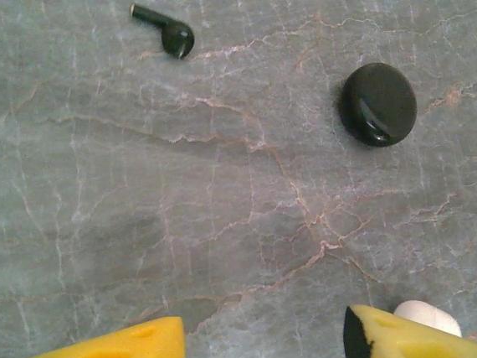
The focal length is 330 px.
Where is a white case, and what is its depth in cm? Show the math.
Pixel: (426, 317)
Endpoints: (399, 305), (458, 324)
Apparent size = sqrt((458 - 399)^2 + (324 - 305)^2) = 62 px
Actual size: about 3.7 cm
Distance from the camera = focal length * actual size / apparent size = 330 * 3.7 / 62 = 19.7 cm
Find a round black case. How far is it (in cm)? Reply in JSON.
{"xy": [380, 104], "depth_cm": 18.5}
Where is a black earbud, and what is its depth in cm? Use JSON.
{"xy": [166, 29], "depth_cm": 15.7}
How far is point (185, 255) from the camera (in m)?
0.158
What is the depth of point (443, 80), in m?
0.234
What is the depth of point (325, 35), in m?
0.200
